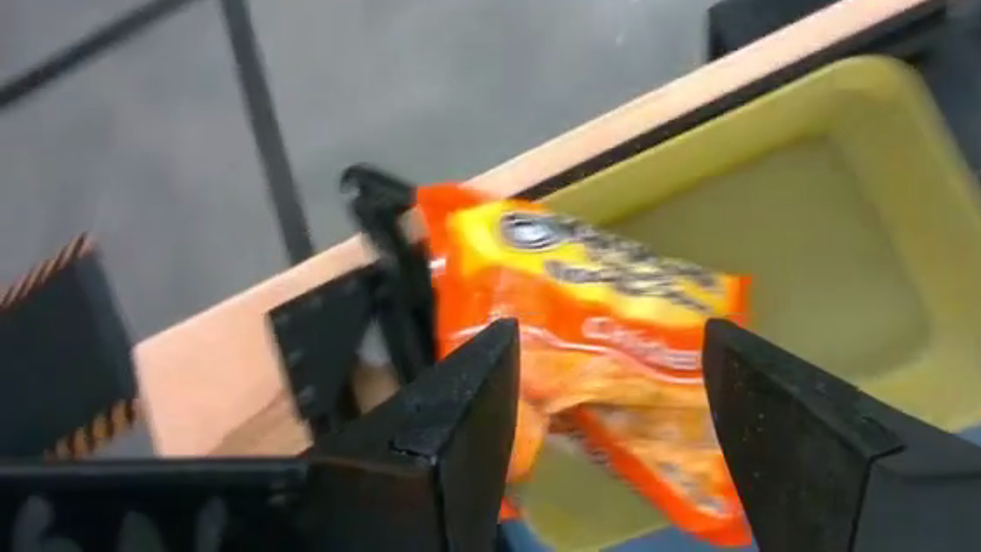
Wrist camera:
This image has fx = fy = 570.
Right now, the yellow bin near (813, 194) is 18.4 cm from the gripper tips.
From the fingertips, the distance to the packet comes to 7.5 cm.
